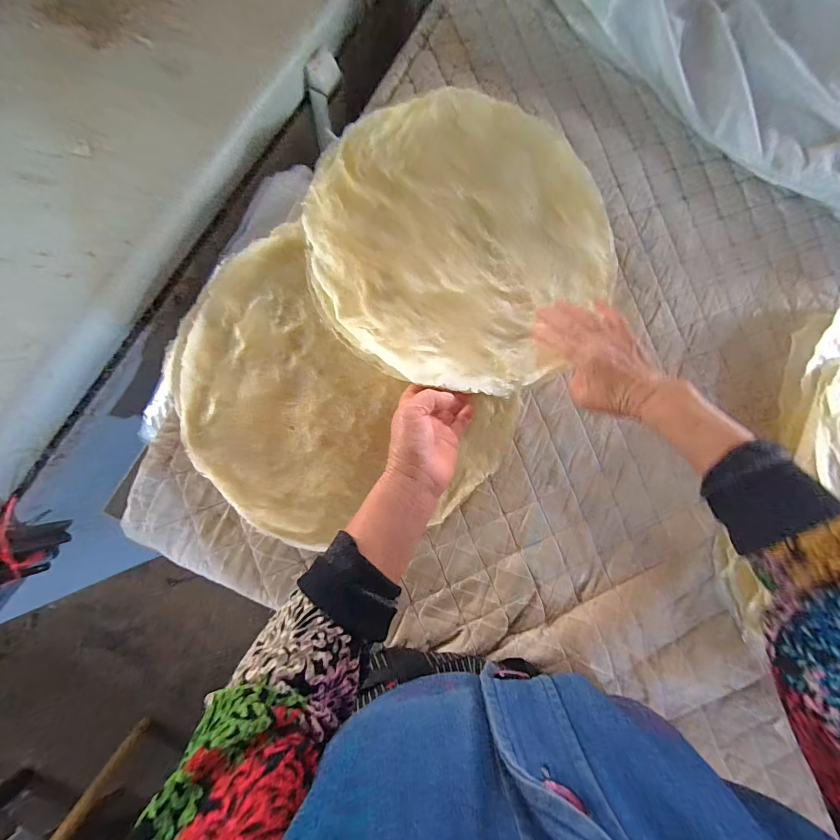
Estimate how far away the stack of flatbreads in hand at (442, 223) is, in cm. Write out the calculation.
Edge pixels: (306, 241), (614, 241)
Actual span ≈ 36.1 cm
Span in pixels = 614 - 306 = 308 px
Focal length ≈ 380 px
Depth = focal length * actual span / span in pixels = 380 * 36.1 / 308 = 44.5 cm
